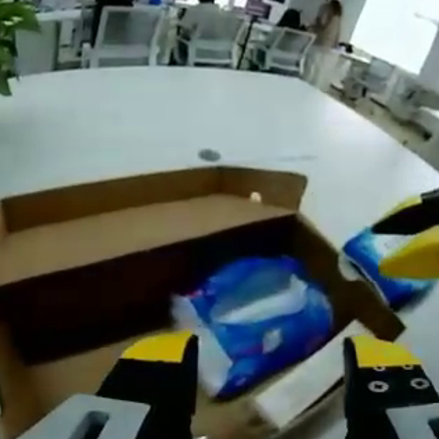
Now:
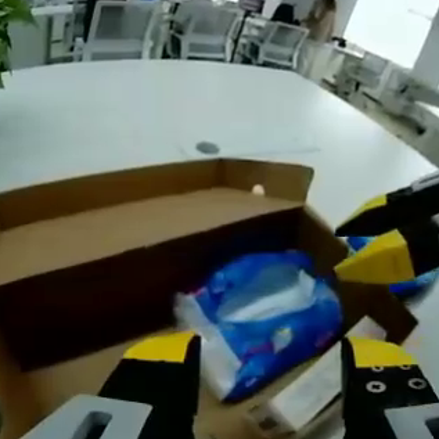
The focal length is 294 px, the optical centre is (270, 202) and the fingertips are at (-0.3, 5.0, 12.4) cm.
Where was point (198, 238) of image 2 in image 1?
[196, 243]
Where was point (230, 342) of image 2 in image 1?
[222, 343]
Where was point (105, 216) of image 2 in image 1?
[109, 221]
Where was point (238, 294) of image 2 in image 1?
[232, 297]
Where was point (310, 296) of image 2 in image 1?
[301, 300]
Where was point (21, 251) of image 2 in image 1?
[28, 252]
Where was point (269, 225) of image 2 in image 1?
[263, 231]
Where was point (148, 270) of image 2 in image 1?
[147, 272]
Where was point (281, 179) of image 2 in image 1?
[277, 187]
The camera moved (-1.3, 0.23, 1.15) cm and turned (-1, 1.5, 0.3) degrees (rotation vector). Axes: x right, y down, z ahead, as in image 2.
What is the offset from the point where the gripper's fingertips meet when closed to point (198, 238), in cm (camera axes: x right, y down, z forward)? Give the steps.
Match in image 1: (196, 243)
Lens distortion: too large to triangulate
Estimated depth ≈ 21.6 cm
Right of the camera ≈ -5.4 cm
Down from the camera ≈ 2.8 cm
From the fingertips = (right, down, depth) − fingertips = (-5.4, 2.8, 21.6) − (-0.3, 5.0, 12.4) = (-5.1, -2.2, 9.2) cm
Between the fingers? no
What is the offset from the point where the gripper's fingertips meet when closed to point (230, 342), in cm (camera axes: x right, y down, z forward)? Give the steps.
Match in image 1: (222, 343)
Lens distortion: too large to triangulate
Estimated depth ≈ 19.6 cm
Right of the camera ≈ -2.9 cm
Down from the camera ≈ 10.3 cm
From the fingertips = (right, down, depth) − fingertips = (-2.9, 10.3, 19.6) − (-0.3, 5.0, 12.4) = (-2.6, 5.3, 7.2) cm
Between the fingers? no
